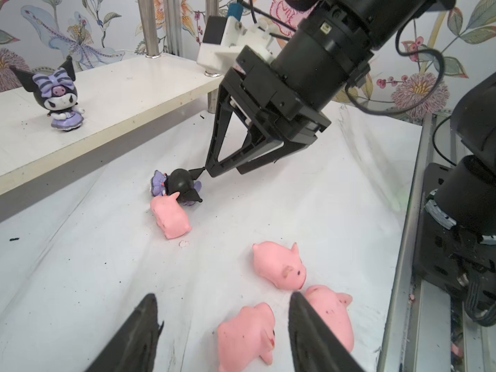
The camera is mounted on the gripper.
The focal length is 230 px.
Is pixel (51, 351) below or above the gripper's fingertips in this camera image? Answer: Pixel (51, 351) appears below the gripper's fingertips in the camera image.
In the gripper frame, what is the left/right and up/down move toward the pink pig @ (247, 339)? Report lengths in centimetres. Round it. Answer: The sideways and vertical offset from the gripper's axis to the pink pig @ (247, 339) is 2 centimetres to the right and 7 centimetres down.
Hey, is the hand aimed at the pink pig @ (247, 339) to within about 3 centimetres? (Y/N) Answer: N
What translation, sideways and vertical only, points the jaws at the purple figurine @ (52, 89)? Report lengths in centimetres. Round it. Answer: 16 centimetres to the left and 5 centimetres up, roughly.
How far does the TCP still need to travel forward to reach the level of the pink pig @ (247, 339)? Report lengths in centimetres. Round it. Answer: Around 3 centimetres to go.
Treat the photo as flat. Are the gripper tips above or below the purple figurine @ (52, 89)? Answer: The gripper tips appear below the purple figurine @ (52, 89) in the photo.
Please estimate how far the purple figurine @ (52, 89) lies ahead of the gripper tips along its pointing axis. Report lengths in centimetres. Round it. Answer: 18 centimetres ahead.
